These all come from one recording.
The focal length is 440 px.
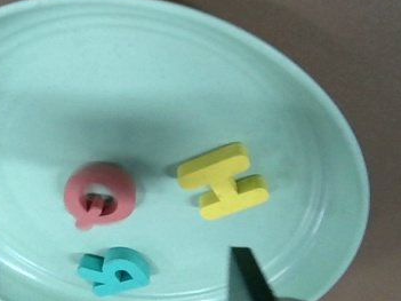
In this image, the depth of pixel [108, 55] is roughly 165 millimetres.
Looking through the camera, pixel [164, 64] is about 167 millimetres away.
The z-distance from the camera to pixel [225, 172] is 189 millimetres.
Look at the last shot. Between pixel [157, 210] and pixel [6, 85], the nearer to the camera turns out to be pixel [6, 85].
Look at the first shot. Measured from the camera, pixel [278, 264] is 228 millimetres away.
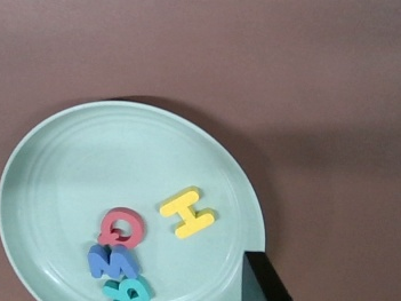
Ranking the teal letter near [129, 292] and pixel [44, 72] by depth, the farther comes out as the teal letter near [129, 292].
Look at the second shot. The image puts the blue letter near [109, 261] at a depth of 344 millimetres.
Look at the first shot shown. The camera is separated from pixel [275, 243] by 225 millimetres.
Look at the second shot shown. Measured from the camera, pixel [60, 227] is 354 millimetres away.
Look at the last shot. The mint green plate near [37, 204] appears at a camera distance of 345 millimetres.
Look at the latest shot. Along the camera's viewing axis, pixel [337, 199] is 331 millimetres out.
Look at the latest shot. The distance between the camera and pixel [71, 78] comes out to 313 millimetres.
